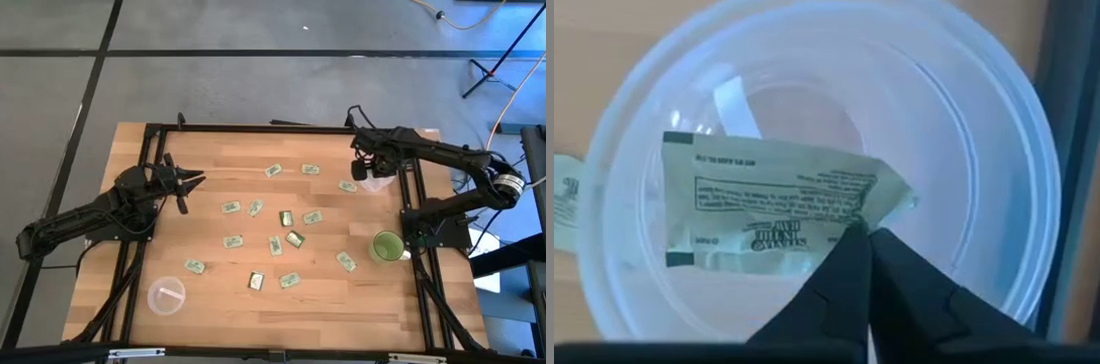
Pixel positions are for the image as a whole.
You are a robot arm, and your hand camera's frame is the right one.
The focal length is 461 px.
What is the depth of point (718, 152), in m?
0.099
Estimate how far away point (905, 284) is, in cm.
7.5
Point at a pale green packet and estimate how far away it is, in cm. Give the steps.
Pixel: (766, 204)
Edges: (663, 197), (884, 218)
Apparent size = √((884 − 663)² + (218 − 197)²) = 222 px
Physical size ≈ 5.0 cm
Distance from the camera = focal length × physical size ÷ apparent size = 461 × 5.0 ÷ 222 = 10.4 cm
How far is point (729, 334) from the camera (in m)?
0.190
